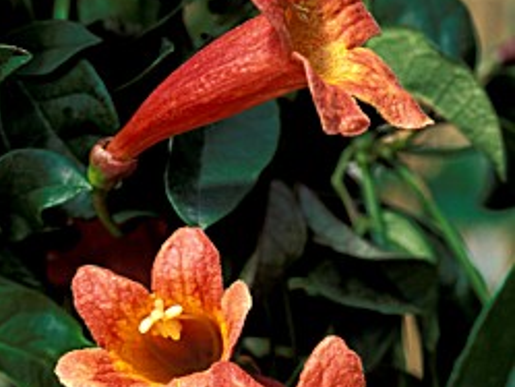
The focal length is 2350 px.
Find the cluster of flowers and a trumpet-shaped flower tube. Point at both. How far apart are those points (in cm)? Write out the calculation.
Cluster of flowers: pixel (195, 367), depth ≈ 38.0 cm
Trumpet-shaped flower tube: pixel (271, 61), depth ≈ 36.7 cm
Difference across the image ≈ 4.9 cm
Depth difference = 38.0 - 36.7 = 1.3 cm
Distance = sqrt(difference across the image^2 + depth difference^2) = sqrt(4.9^2 + 1.3^2) = 5.1 cm
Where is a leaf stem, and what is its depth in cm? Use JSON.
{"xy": [445, 230], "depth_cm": 46.7}
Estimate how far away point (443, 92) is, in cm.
44.2
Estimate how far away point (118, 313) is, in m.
0.366
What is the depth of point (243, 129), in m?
0.401
